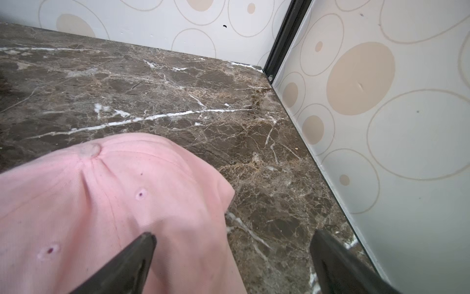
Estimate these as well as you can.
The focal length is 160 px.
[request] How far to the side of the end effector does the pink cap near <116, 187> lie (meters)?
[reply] Left by 0.085 meters
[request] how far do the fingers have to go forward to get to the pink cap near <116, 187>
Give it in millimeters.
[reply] 29 millimeters
